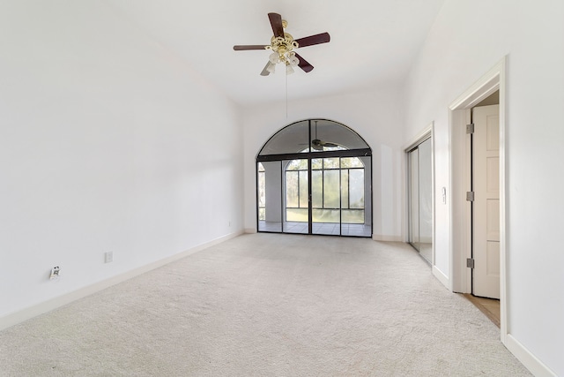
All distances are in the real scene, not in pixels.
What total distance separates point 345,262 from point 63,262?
3.51 m

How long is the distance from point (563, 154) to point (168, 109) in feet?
14.2

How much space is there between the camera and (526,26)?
4.84 ft

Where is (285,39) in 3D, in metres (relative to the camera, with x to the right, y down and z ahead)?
(0.04, -1.81, 2.84)

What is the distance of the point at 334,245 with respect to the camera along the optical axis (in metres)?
4.88

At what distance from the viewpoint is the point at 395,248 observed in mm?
4578

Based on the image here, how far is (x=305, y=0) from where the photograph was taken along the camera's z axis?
2.69 metres

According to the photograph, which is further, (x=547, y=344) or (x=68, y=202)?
(x=68, y=202)

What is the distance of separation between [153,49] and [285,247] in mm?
4006

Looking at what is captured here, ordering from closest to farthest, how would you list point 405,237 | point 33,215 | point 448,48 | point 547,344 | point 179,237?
point 547,344, point 33,215, point 448,48, point 179,237, point 405,237

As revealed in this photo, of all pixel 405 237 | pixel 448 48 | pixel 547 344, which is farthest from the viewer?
pixel 405 237

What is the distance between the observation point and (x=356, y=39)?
3.43 metres

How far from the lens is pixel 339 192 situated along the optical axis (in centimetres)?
594

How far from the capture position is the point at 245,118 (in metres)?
6.37

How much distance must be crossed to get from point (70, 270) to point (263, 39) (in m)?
3.71

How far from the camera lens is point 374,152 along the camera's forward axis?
5.39 m

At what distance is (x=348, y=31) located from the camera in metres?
3.25

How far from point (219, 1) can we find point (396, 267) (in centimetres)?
418

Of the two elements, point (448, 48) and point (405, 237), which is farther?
point (405, 237)

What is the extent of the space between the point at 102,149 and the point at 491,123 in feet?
14.2

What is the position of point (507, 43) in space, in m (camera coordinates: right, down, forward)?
(1.59, -1.02, 1.66)

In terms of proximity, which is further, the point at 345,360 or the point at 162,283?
the point at 162,283

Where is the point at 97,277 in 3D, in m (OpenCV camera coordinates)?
(-2.13, 1.03, 2.71)
